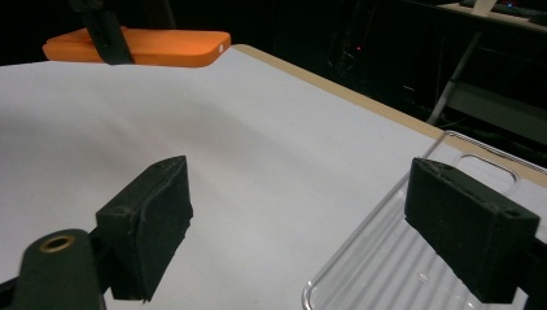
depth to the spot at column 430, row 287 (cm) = 23
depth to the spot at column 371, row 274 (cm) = 23
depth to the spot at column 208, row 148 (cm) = 34
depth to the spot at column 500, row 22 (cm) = 86
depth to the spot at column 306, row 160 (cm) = 35
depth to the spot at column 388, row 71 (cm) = 192
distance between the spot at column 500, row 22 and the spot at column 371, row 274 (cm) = 102
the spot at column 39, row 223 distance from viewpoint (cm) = 23
